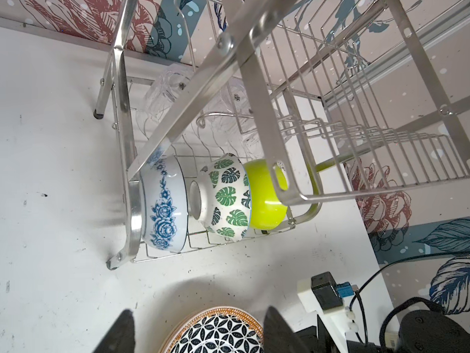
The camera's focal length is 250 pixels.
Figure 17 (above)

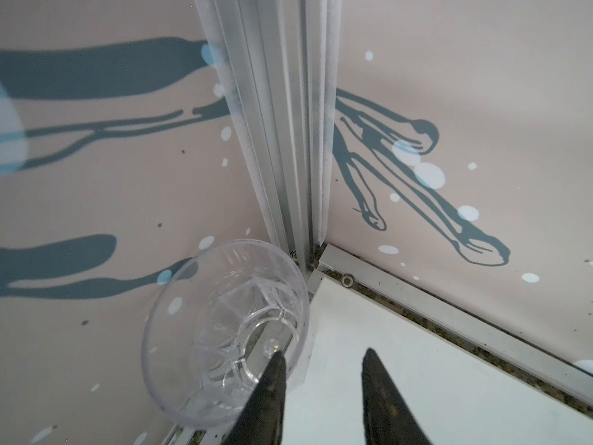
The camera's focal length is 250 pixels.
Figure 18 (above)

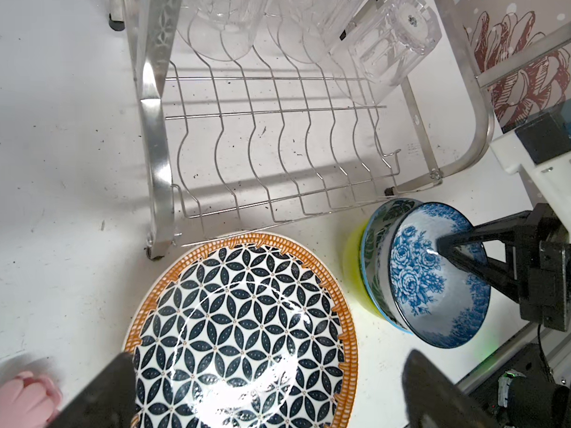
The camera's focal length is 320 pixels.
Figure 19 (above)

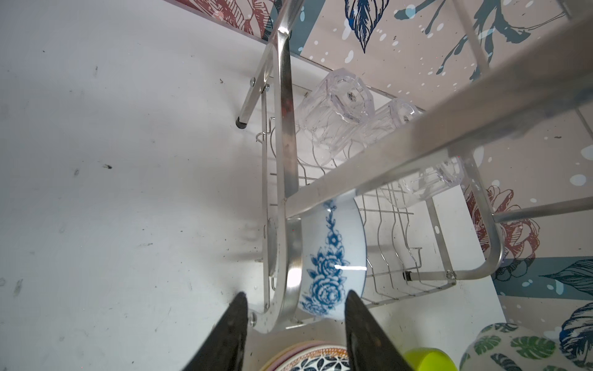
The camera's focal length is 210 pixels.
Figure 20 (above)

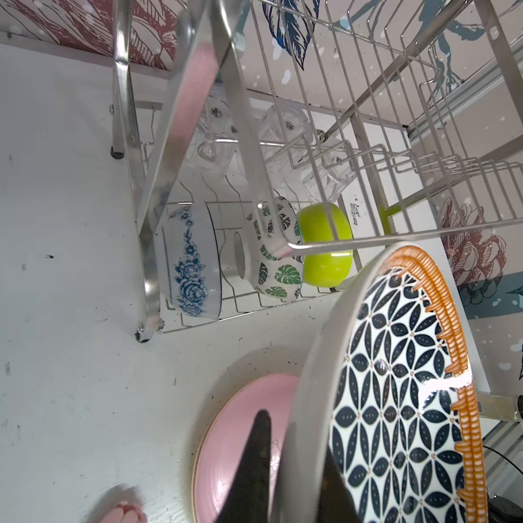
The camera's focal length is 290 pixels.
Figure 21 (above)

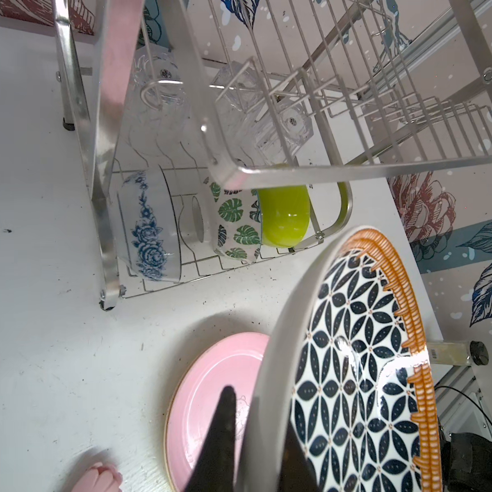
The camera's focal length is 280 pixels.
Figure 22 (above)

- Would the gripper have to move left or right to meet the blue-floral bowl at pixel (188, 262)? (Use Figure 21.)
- Left
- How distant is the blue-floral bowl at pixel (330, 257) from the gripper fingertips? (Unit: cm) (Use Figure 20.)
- About 6 centimeters
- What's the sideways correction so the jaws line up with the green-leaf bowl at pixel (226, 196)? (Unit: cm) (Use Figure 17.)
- 4 centimeters to the right
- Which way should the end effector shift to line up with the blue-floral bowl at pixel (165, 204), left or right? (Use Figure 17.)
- Left
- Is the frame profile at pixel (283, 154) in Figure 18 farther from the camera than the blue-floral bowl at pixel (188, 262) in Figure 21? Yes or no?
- No
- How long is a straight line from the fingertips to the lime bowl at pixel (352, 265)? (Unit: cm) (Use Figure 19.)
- About 25 centimeters
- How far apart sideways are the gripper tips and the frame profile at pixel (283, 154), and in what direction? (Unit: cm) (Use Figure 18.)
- 2 centimeters to the left
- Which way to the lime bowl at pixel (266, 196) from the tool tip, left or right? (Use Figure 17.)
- Right
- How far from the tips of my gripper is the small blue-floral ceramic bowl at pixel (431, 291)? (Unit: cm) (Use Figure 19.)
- About 29 centimeters
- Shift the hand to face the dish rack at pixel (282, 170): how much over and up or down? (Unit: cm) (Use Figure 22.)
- 1 centimeter to the right / 7 centimeters up
